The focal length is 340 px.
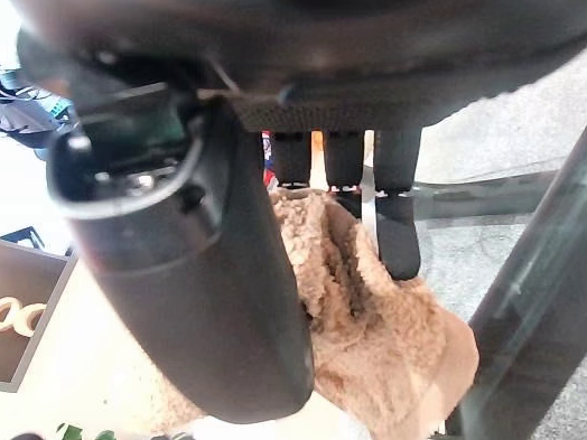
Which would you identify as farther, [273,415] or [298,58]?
[273,415]

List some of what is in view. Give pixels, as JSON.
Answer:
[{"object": "cloth", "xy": [383, 336]}]

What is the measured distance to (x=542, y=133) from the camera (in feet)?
2.084

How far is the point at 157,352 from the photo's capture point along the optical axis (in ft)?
0.225

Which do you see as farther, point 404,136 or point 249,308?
point 404,136

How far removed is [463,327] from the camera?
118mm

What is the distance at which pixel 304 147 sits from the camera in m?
0.129

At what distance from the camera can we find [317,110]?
2.85 inches

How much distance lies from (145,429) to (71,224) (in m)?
0.097

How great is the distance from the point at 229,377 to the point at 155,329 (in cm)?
2.1

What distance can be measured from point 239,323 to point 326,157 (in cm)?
8.7

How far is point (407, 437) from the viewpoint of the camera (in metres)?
0.103

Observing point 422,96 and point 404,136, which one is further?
point 404,136

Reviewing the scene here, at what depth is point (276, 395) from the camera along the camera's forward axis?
8.1cm

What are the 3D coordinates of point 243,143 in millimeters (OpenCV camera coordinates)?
(-9, -14, 62)

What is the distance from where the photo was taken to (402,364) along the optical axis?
0.345ft

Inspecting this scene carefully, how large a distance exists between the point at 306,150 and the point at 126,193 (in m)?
0.087

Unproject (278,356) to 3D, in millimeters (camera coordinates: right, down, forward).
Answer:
(-3, 31, 77)
